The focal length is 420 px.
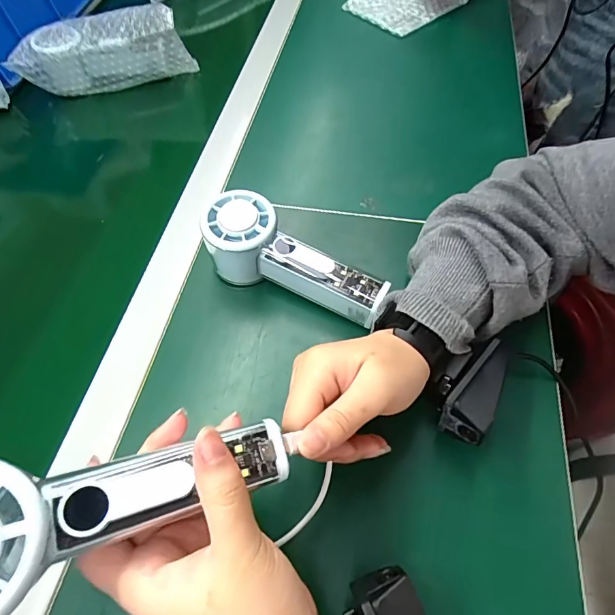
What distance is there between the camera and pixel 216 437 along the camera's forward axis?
7.00 inches

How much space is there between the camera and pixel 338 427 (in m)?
0.215

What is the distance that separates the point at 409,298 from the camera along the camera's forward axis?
272mm

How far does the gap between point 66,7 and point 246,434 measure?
0.720m

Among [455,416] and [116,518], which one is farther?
[455,416]

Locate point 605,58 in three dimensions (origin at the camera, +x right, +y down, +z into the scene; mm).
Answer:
(340, -285, 482)

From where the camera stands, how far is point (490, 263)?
0.911 ft

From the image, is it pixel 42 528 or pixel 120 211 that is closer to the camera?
pixel 42 528

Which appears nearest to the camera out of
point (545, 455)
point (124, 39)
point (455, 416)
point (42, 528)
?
point (42, 528)

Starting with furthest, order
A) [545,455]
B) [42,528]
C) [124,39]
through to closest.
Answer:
1. [124,39]
2. [545,455]
3. [42,528]

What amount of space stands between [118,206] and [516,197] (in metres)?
0.701

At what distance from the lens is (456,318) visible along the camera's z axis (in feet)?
0.879

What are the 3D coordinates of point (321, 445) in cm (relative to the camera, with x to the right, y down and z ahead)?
(0.7, 6.8, 20.9)

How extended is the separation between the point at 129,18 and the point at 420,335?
0.492 metres

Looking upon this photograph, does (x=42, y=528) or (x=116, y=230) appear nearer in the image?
(x=42, y=528)

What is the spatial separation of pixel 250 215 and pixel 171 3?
0.610 m

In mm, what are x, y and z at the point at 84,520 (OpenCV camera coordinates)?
(-85, 81, 161)

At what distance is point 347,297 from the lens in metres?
0.310

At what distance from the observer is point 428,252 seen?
31.2cm

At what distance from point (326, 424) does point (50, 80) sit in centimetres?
55.5

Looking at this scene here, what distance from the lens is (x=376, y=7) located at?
59.0 centimetres

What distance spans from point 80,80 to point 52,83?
3.7cm

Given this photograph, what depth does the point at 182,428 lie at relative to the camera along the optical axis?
0.220m
